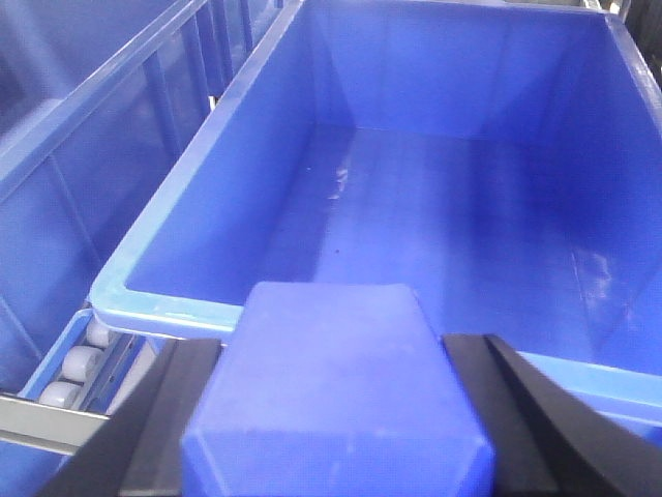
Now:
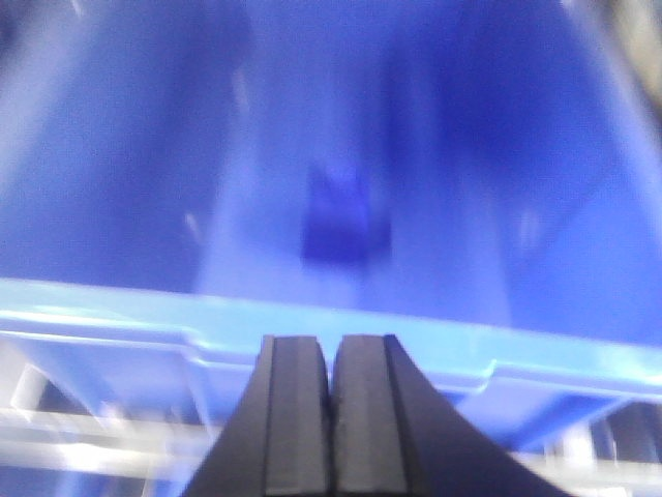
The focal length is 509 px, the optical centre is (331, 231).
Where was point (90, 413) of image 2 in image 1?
hidden
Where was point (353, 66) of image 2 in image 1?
[443, 149]
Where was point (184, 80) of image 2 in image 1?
[296, 159]
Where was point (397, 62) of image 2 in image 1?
[485, 146]
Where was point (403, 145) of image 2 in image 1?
[489, 218]
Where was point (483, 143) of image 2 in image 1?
[569, 217]
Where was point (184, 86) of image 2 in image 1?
[296, 164]
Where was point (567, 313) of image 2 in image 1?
[648, 373]
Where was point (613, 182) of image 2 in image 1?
out of view
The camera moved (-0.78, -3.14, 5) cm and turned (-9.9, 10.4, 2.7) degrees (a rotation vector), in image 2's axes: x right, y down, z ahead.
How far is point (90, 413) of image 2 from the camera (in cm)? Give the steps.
Same point in image 1: hidden, so can't triangulate
Depth ≈ 31.9 cm
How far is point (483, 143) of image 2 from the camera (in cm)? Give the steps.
Same point in image 1: (569, 217)
Lens distortion: small
Corrected for the turn = (569, 217) rotated by (9.9, -10.4, -2.7) degrees = (465, 123)
Parallax in y = 123 - 143 = -20 px
Pixels from centre = 123 - 231 = -108 px
Depth = (focal length * move down - pixels from centre * move ahead) / parallax = (509 * (-3.14) - (-108) * 5) / (-20) = (-1598.26 - (-540)) / (-20) = -1058.26 / (-20) = 52.9 cm
